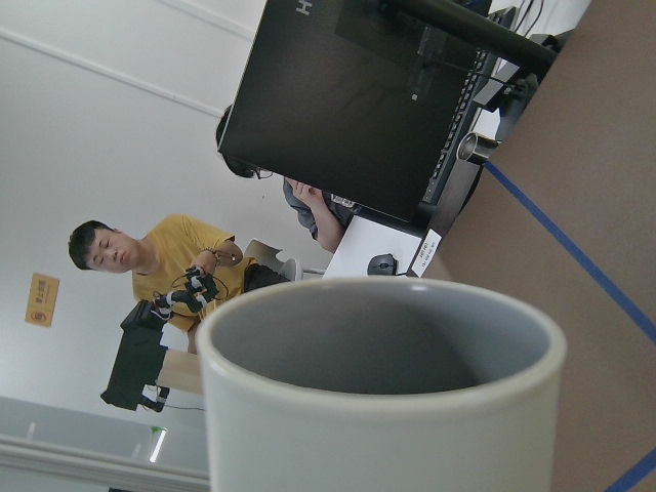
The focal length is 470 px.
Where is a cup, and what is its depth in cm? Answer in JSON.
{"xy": [379, 411], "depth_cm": 8.0}
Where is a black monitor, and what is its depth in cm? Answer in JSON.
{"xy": [359, 92], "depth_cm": 68.3}
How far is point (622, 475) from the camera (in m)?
0.36
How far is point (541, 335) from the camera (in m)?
0.12
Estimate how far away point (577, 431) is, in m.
0.40
